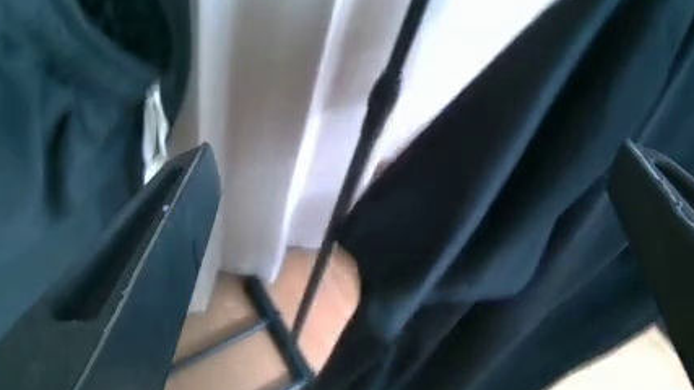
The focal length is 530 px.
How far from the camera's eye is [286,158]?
3.123 ft

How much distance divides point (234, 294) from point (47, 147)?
3.283 feet

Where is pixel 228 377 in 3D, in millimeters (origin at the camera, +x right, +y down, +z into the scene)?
(-253, 395, 1170)

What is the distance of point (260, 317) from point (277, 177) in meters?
0.432

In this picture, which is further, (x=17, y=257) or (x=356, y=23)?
(x=356, y=23)

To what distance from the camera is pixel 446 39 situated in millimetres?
893

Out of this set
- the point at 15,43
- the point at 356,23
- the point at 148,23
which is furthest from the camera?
the point at 356,23

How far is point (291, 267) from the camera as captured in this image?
136.5 centimetres

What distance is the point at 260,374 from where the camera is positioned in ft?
3.898

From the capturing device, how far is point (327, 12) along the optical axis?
0.722 metres

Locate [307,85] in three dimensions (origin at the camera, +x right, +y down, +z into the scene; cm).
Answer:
(-5.8, -17.0, 81.8)

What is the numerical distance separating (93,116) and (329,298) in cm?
103.9

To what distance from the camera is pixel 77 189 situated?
14.45 inches

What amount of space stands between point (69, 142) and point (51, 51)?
2.20 inches

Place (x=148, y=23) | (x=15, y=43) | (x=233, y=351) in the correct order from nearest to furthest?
(x=15, y=43) < (x=148, y=23) < (x=233, y=351)

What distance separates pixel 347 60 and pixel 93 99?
499mm

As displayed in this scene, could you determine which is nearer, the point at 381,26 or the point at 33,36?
the point at 33,36

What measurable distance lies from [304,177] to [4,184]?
0.721 m

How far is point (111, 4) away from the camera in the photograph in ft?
1.322

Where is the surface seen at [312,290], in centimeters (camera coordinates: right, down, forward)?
(-6.1, 17.7, 99.9)

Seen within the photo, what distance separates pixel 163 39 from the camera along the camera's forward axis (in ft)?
1.313

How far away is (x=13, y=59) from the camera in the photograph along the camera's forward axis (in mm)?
319

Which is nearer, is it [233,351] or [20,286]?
[20,286]
